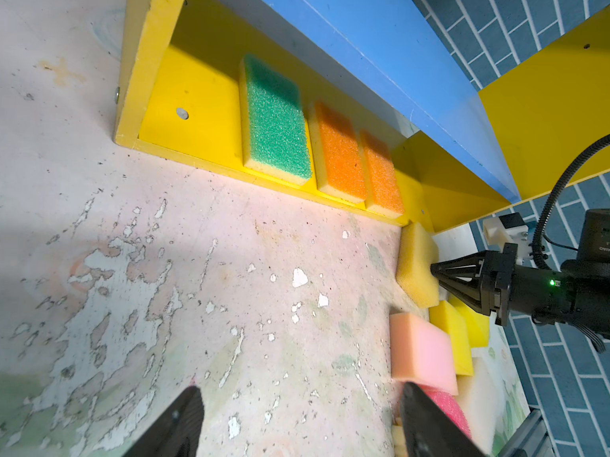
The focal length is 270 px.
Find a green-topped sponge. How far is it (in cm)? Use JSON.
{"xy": [276, 148], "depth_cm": 24.9}
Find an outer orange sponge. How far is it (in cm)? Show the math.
Pixel: (384, 203)
Endpoints: (365, 131), (387, 216)
Apparent size = √((387 − 365)² + (216 − 131)²) = 88 px
Physical size ≈ 11.9 cm
Distance from the camera = focal length × physical size / apparent size = 270 × 11.9 / 88 = 36.5 cm
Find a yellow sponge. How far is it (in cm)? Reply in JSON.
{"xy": [418, 253], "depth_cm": 39.3}
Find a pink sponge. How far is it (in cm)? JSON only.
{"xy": [421, 345], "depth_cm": 31.9}
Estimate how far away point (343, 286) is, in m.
0.306
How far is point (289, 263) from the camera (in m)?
0.265
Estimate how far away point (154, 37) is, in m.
0.130
